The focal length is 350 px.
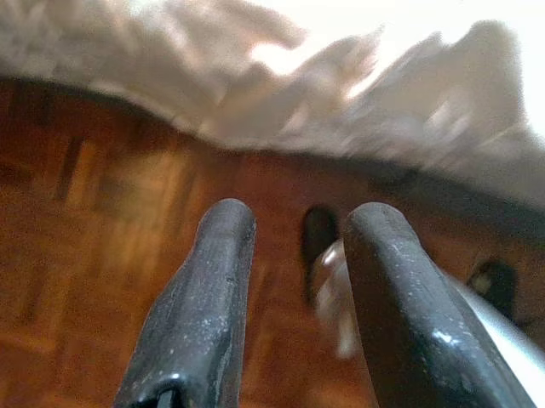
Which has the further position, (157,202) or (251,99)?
(157,202)

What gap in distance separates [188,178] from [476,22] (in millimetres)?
551

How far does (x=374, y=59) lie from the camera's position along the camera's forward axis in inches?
8.56

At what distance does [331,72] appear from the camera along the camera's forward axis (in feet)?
0.741

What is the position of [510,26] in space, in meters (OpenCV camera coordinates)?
(0.151, -0.113, 0.216)

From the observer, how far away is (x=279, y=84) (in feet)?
0.777

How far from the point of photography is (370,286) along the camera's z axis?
7.9 cm

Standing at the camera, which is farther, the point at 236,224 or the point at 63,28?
the point at 63,28

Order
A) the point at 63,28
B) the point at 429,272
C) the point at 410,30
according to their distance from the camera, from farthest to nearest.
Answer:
the point at 63,28
the point at 410,30
the point at 429,272

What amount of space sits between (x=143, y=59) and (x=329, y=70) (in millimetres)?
131

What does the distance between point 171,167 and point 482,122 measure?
559mm

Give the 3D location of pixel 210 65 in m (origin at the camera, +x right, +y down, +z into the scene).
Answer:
(-0.043, -0.096, 0.237)

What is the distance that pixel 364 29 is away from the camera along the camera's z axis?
0.214 m

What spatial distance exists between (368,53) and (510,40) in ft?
0.303

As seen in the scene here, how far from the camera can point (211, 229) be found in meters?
0.083

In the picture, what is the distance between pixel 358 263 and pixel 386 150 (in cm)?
20.4

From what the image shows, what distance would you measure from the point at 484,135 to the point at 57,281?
76.6 centimetres

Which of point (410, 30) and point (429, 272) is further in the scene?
point (410, 30)

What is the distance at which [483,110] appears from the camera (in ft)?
0.763

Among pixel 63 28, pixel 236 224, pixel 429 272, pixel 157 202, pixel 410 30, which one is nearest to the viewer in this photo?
pixel 429 272

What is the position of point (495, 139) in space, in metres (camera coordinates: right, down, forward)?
(0.159, -0.046, 0.244)

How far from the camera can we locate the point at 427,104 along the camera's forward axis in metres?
0.234

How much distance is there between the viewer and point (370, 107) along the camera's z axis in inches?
9.45
